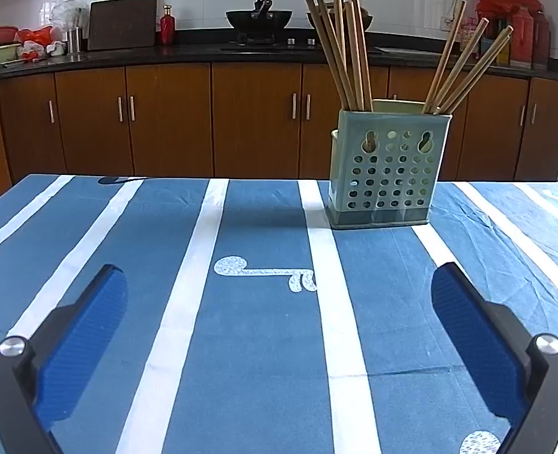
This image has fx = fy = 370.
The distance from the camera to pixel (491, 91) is 1.44 meters.
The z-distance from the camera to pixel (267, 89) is 1.43 meters.
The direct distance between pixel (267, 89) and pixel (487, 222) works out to 1.18 meters.
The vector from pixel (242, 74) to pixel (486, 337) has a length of 1.47 meters.
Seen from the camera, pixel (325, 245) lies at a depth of 0.40 meters.
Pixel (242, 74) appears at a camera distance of 1.39 meters.
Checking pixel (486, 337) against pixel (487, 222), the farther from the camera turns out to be pixel (487, 222).
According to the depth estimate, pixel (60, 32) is 1.65 meters from the camera.
